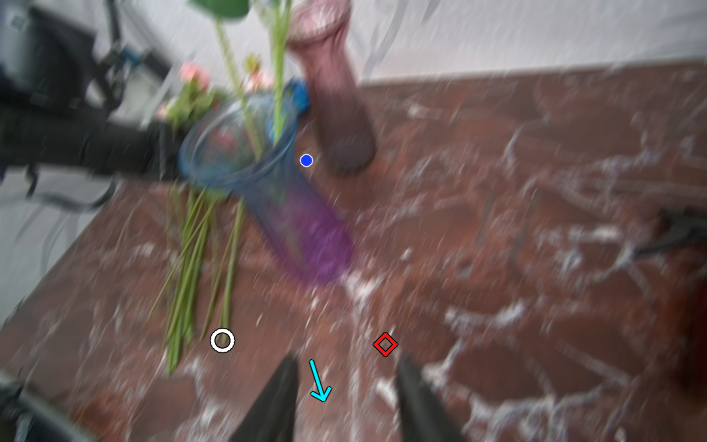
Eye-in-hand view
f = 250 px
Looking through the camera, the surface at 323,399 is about twenty-eight centimetres away.
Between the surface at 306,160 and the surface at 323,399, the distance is thirty-eight centimetres.
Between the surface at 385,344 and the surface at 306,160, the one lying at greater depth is the surface at 306,160.
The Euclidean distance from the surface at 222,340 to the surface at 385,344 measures twenty-three centimetres.
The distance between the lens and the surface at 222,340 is thirty-five centimetres.
